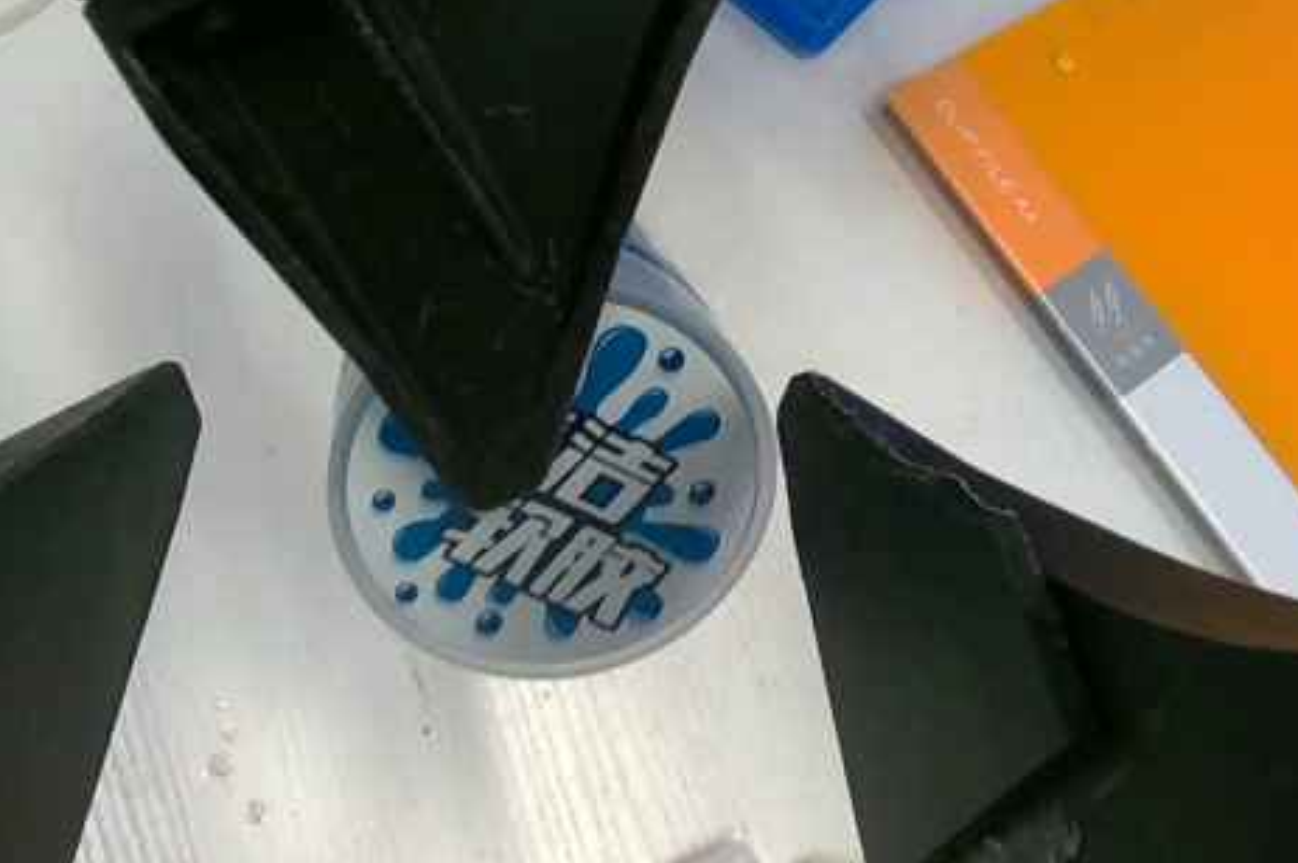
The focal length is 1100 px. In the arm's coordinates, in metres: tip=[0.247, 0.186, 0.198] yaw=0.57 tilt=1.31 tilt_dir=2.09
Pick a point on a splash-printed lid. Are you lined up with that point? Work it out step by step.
Splash-printed lid: pixel (570, 581)
Where the gripper would land, going straight down: (484, 399)
Offset right in the image: about 0.017 m
Offset up in the image: about -0.020 m
Image right, in the arm's axes = (cos(yaw), sin(yaw)) = (cos(0.57), sin(0.57)) = (0.842, 0.540)
Image up, in the arm's axes = (-sin(yaw), cos(yaw)) = (-0.540, 0.842)
Move = offset right * image right + offset up * image up = 0.017 * (0.842, 0.540) + (-0.020) * (-0.540, 0.842) = (0.025, -0.008) m
New position = tip + move = (0.247, 0.186) + (0.025, -0.008) = (0.272, 0.178) m
Length of the move = sqrt(0.025^2 + (-0.008)^2) = 0.026 m
Lined up (within 0.02 m)? 0.026 >= 0.02, so no
